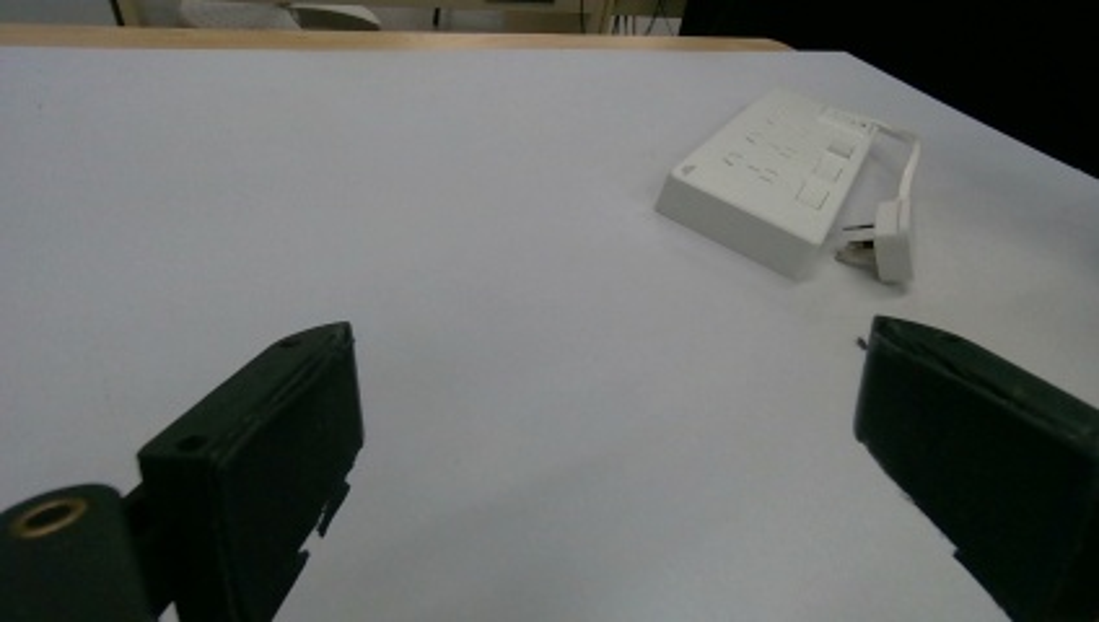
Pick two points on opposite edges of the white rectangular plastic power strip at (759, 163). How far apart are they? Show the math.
Actual span: about 8.3 cm
Edge pixels: (712, 140), (841, 205)
Apparent span = sqrt((841 - 712)^2 + (205 - 140)^2) = 144 px
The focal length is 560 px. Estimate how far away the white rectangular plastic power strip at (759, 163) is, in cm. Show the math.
Distance from the camera = focal length * actual span / apparent span = 560 * 8.3 / 144 = 32.3 cm
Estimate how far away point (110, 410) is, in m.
0.170
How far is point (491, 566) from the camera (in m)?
0.158
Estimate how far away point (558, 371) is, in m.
0.216
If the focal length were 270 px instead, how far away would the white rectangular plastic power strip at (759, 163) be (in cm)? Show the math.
Distance from the camera = focal length * actual span / apparent span = 270 * 8.3 / 144 = 15.6 cm
